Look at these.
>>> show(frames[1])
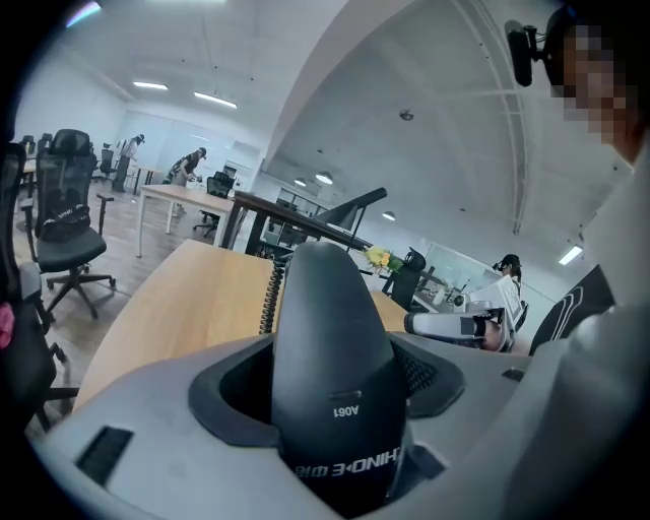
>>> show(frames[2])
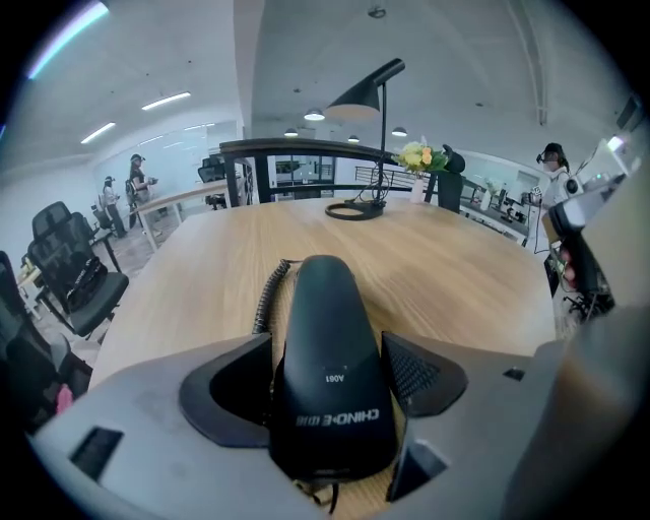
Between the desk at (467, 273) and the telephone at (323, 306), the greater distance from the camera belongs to the desk.
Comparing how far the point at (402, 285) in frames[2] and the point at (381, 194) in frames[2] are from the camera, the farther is the point at (381, 194) in frames[2].
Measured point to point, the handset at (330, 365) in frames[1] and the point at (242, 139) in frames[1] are 5.46 meters apart.
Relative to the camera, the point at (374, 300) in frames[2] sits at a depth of 0.17 meters.
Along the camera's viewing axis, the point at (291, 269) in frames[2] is 0.21 meters out.
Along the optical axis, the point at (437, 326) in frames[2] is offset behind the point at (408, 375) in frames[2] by 0.08 meters.
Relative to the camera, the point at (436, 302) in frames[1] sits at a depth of 1.52 meters.
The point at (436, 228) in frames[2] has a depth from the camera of 0.41 meters.
